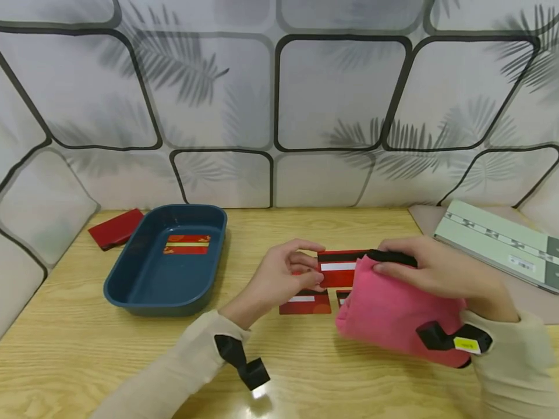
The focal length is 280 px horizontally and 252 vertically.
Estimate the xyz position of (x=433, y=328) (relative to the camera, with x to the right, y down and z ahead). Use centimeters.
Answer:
(17.3, 14.8, 31.5)

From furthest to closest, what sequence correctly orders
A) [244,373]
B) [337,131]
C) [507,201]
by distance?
[507,201] → [337,131] → [244,373]

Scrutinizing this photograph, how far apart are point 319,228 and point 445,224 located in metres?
0.259

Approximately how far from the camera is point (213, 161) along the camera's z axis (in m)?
0.534

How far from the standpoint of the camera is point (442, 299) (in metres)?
0.318

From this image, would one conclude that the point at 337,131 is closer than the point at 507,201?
Yes

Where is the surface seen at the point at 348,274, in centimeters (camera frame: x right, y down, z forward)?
(9.1, 9.6, 36.8)

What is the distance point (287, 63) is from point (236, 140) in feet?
0.535

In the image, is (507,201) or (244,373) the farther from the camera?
(507,201)

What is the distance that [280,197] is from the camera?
1.998 feet

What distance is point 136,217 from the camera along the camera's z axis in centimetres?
60.4

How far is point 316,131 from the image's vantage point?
1.594 ft

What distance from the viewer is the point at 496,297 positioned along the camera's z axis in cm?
28.8

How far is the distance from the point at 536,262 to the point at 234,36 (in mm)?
664

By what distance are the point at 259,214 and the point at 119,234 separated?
11.42 inches

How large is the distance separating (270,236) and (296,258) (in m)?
0.197

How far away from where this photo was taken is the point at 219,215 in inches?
22.24

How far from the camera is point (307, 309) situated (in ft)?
1.522

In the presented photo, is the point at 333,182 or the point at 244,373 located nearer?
the point at 244,373

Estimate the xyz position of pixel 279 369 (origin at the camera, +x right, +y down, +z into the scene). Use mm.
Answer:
(1, 245, 386)

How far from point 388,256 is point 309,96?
0.961 ft

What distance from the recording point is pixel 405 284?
0.319 m

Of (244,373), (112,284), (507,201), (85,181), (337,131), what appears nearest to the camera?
(244,373)
